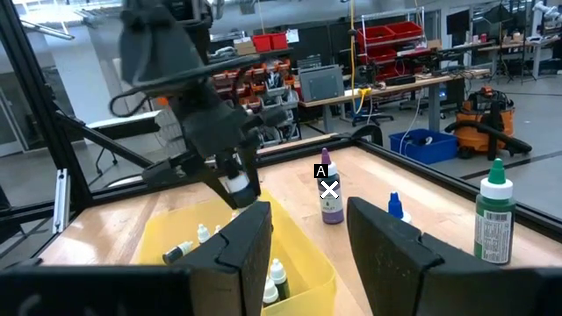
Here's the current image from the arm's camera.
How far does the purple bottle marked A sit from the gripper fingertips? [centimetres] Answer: around 32.6 cm
